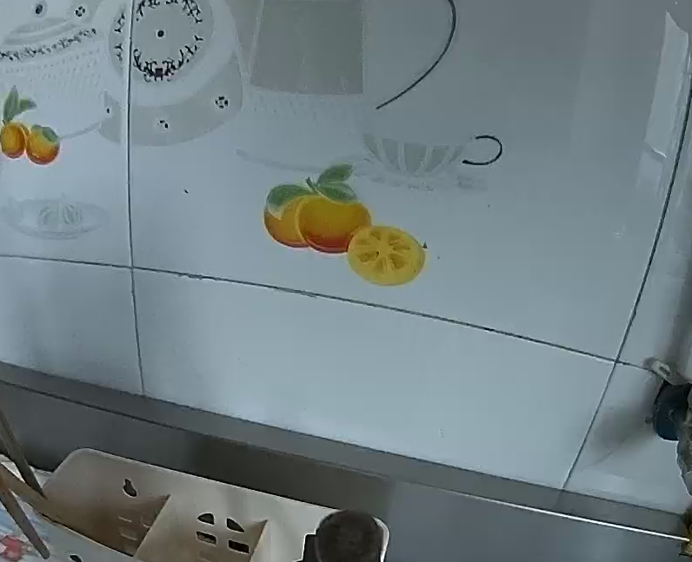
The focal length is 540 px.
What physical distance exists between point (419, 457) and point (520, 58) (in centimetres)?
26.9

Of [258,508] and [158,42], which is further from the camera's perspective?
[158,42]

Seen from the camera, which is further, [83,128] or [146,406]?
[146,406]

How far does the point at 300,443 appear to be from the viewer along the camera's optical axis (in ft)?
1.20

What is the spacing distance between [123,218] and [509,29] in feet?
0.88

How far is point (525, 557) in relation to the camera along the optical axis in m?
0.33

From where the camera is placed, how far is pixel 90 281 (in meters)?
0.37

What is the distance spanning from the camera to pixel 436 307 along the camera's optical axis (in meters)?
0.32

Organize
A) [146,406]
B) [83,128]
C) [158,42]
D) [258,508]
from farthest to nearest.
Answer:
1. [146,406]
2. [83,128]
3. [158,42]
4. [258,508]

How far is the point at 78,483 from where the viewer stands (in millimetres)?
278

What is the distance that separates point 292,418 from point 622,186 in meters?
0.27

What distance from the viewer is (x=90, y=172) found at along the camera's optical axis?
341 millimetres

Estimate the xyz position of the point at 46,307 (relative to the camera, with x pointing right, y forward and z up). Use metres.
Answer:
(-0.243, 0.390, -0.010)

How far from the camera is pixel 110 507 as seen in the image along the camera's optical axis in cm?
28.9

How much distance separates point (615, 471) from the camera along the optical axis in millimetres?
327

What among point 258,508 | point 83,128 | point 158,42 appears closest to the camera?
point 258,508

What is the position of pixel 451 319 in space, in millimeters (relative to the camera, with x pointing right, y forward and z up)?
(64, 322, -22)

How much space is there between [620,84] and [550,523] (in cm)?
28.4

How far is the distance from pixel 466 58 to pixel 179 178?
7.34 inches

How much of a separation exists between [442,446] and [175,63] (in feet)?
1.01

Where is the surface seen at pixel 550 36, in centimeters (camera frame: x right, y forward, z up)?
(10.8, 25.6, 13.9)

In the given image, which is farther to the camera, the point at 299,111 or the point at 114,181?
the point at 114,181

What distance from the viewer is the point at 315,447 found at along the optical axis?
0.36 m
